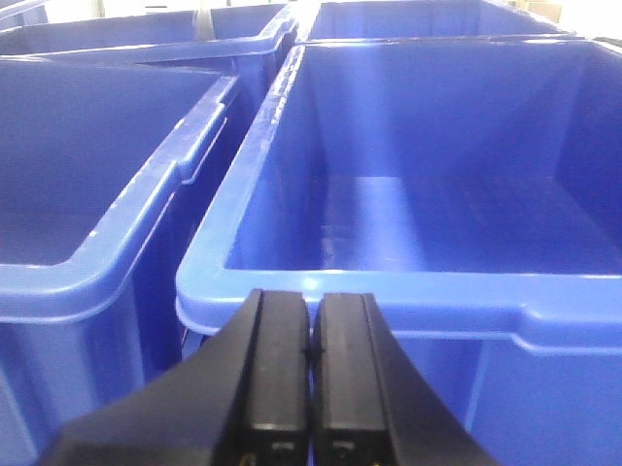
Pixel x=39, y=259 further away than pixel x=555, y=328?
yep
Of pixel x=31, y=438 and pixel x=294, y=69, which one is farther from the camera?
Pixel x=294, y=69, it's more distant.
Say the depth of pixel x=395, y=98. Round it.
0.58 m or so.
Tell me: pixel x=216, y=432 or pixel x=393, y=125, which is nearer the camera?
Pixel x=216, y=432 is the nearer one.
